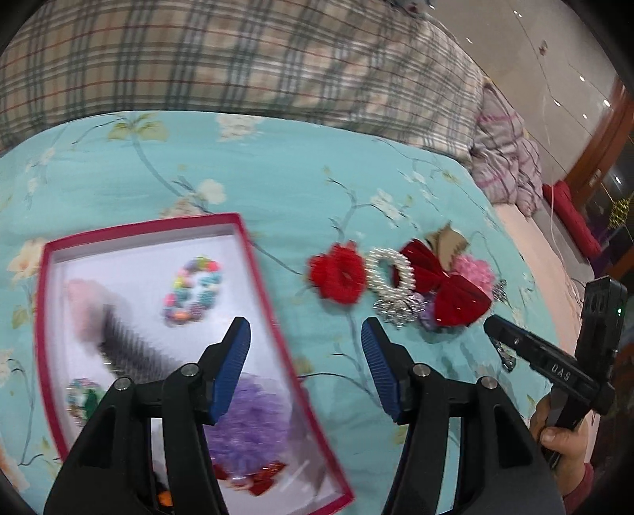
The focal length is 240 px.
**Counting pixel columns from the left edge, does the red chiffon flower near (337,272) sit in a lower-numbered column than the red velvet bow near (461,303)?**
Yes

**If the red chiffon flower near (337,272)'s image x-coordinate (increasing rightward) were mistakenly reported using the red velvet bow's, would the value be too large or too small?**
Too large

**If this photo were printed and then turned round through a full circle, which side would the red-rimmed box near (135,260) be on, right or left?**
Left

